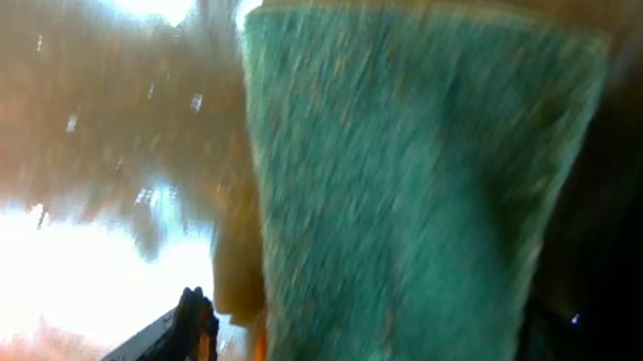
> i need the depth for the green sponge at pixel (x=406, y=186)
approximately 8.2 cm
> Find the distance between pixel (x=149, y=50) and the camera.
approximately 9.4 cm
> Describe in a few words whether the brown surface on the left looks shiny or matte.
shiny, with bright glare
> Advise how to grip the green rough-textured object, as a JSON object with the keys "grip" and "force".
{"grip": "pinch it across two opposite sides", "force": "gentle to moderate, as it looks soft"}
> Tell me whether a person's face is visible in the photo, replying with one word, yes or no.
No
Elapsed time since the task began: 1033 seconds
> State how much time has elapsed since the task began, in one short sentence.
1033 seconds have elapsed since the task began.
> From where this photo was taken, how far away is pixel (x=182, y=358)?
approximately 8.3 cm
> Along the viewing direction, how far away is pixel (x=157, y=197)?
approximately 10.4 cm
